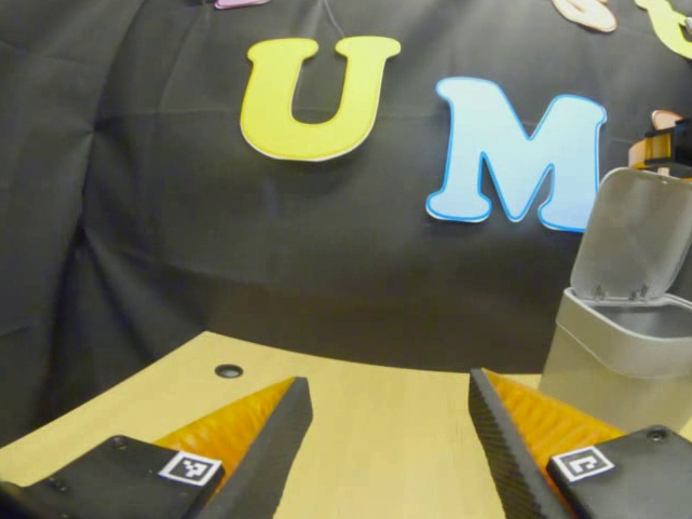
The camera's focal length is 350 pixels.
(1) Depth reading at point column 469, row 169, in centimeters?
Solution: I'd say 62.4 cm.
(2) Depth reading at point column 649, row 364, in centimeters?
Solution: I'd say 22.0 cm.
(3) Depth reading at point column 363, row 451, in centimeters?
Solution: I'd say 45.6 cm.
